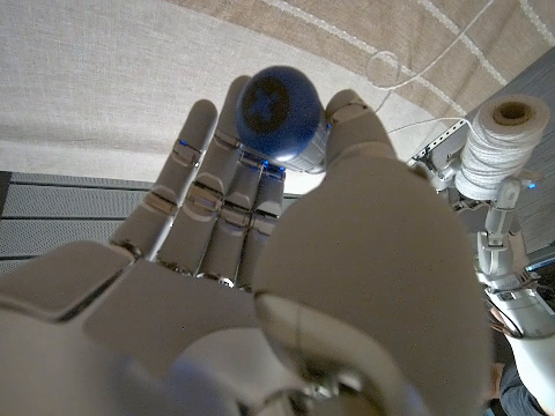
Q1. From the camera's point of view, is point (137, 169) or point (149, 61) farther away? Format: JSON
A1. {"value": "point (137, 169)"}

Q2. How far is point (82, 184) to point (121, 104)? Give it in centimeters. Format: JSON
A2. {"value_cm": 101.3}

Q3. how far is it point (438, 68) to point (335, 126)
Give it in centimeters. Format: JSON
A3. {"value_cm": 77.2}

Q4. Point (438, 68) or point (121, 104), farther from camera? Format: JSON
A4. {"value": "point (438, 68)"}

Q5. how far away is point (83, 175) from the camera in this shot
Give it in centimeters. Format: JSON
A5. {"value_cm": 59.5}

Q6. Point (82, 184) — depth? Give it in centimeters. Format: JSON
A6. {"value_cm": 121.5}

